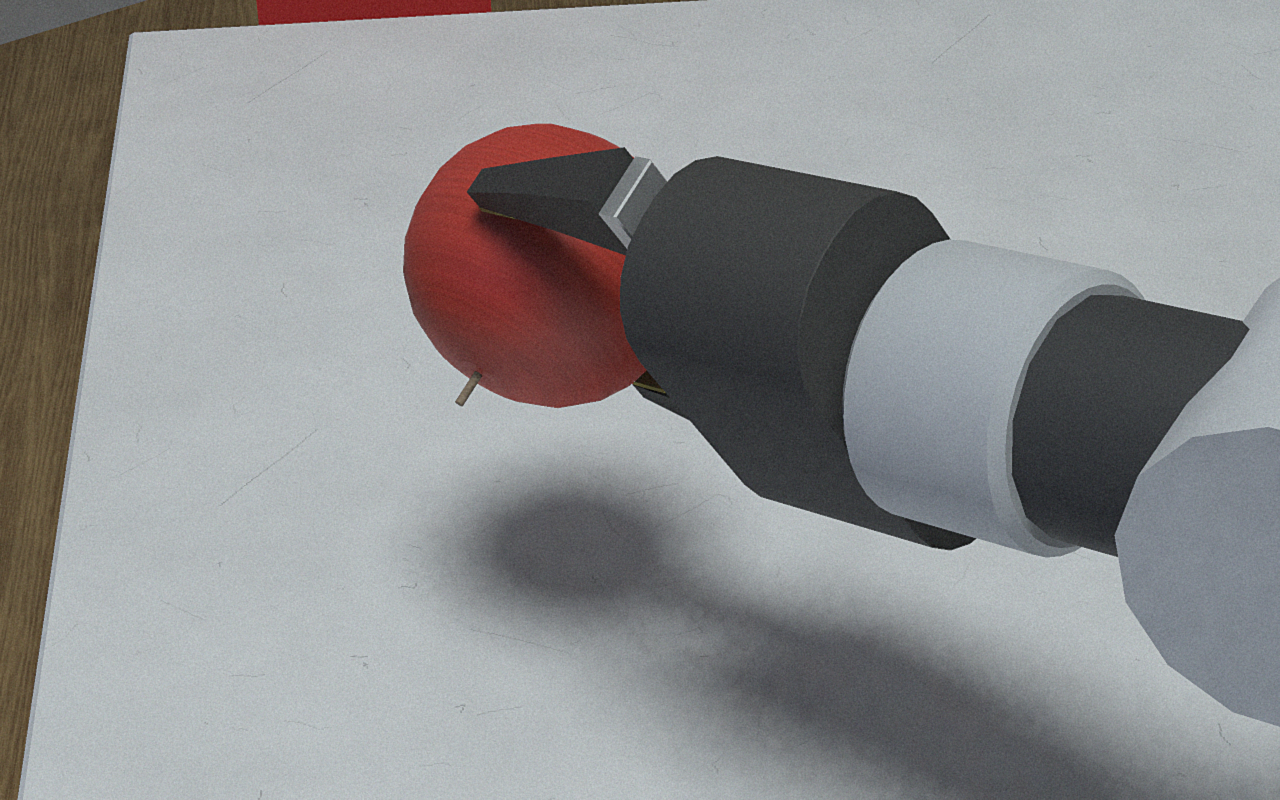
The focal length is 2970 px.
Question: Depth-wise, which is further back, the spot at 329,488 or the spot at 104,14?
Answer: spot at 104,14

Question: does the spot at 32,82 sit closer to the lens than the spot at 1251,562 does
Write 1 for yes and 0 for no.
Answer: 0

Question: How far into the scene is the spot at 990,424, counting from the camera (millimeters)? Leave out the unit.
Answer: 673

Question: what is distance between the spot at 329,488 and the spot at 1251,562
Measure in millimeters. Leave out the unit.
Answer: 404

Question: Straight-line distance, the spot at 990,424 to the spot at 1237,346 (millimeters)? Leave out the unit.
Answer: 59

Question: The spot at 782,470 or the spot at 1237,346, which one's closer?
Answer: spot at 1237,346

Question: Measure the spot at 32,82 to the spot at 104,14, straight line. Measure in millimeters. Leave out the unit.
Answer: 165

